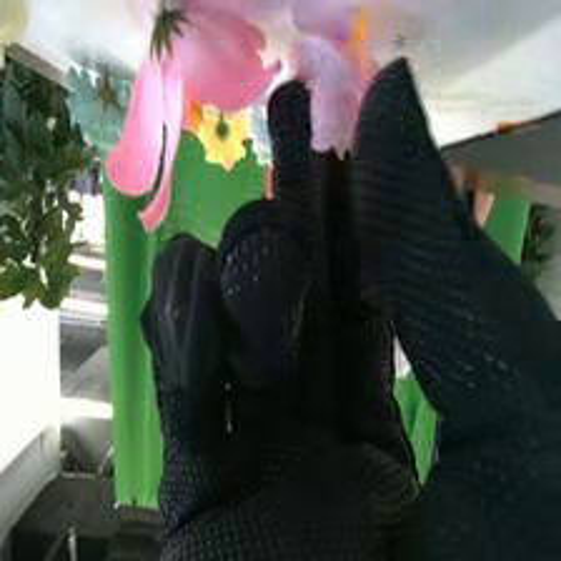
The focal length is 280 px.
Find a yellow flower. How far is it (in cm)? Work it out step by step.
Location: (224, 136)
Edge pixels: (201, 141), (241, 141)
Apparent size = 241 - 201 = 40 px
Physical size ≈ 3.3 cm
Depth = focal length · physical size / apparent size = 280 · 3.3 / 40 = 23.1 cm
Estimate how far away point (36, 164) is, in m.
2.070
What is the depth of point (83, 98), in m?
0.177
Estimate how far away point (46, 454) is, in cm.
280.0
